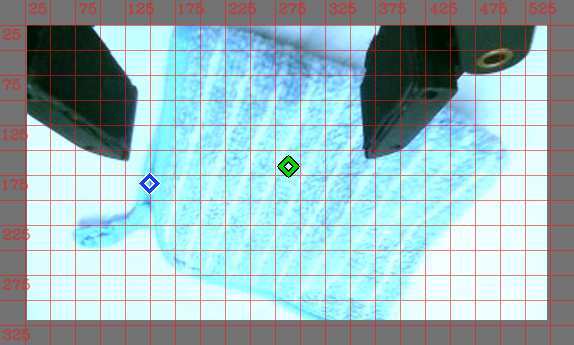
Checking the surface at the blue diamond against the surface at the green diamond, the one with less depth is the surface at the green diamond.
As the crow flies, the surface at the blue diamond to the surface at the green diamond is 8.1 centimetres.
